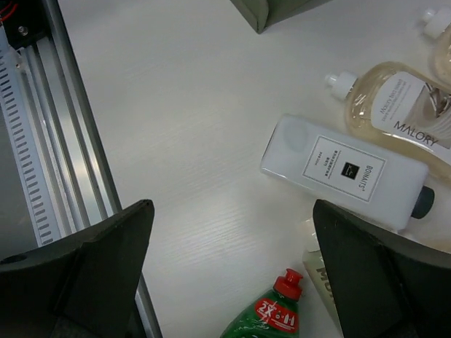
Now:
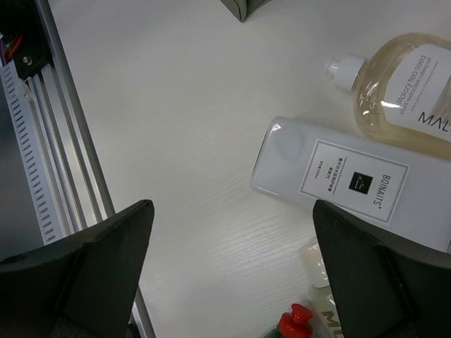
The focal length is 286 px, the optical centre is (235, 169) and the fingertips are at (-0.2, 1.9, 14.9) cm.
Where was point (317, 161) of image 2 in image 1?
[318, 151]
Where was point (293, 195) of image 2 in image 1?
[296, 178]
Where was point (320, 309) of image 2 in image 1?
[313, 267]
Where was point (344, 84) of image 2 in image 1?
[339, 93]
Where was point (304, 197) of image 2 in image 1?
[305, 179]
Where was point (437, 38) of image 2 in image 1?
[410, 68]
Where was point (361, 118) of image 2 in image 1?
[352, 121]
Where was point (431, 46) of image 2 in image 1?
[406, 74]
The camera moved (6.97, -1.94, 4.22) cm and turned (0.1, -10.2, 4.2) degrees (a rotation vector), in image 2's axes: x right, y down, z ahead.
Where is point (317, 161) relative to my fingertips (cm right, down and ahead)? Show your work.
Match in image 1: (318, 151)
Lens distortion: small
Without the rotation = (318, 151) rotated by (-0.1, 10.2, -4.2) degrees = (375, 142)
Shift in x = 375 - 317 = 58 px
Pixels from centre = 375 - 235 = 140 px
Depth = (focal length * move right - pixels from centre * move ahead) / shift = (286 * 6.97 - 140 * 4.22) / 58 = (1993.42 - 590.8) / 58 = 1402.62 / 58 = 24.2 cm
Right of the camera = (x - centre x) * depth / focal length = (317 - 235) * 24.2 / 286 = 6.9 cm
Down from the camera = (y - centre y) * depth / focal length = (161 - 169) * 24.2 / 286 = -0.7 cm
Offset = (right, down, depth) - fingertips = (6.9, -0.7, 24.2) - (-0.2, 1.9, 14.9) = (7.1, -2.6, 9.3) cm
Between the fingers? no
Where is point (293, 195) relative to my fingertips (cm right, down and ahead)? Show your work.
Match in image 1: (296, 178)
Lens distortion: small
Without the rotation = (296, 178) rotated by (-0.1, 10.2, -4.2) degrees = (352, 172)
Shift in x = 352 - 293 = 59 px
Pixels from centre = 352 - 235 = 117 px
Depth = (focal length * move right - pixels from centre * move ahead) / shift = (286 * 6.97 - 117 * 4.22) / 59 = (1993.42 - 493.74) / 59 = 1499.68 / 59 = 25.4 cm
Right of the camera = (x - centre x) * depth / focal length = (293 - 235) * 25.4 / 286 = 5.2 cm
Down from the camera = (y - centre y) * depth / focal length = (195 - 169) * 25.4 / 286 = 2.3 cm
Offset = (right, down, depth) - fingertips = (5.2, 2.3, 25.4) - (-0.2, 1.9, 14.9) = (5.4, 0.4, 10.5) cm
Between the fingers? no
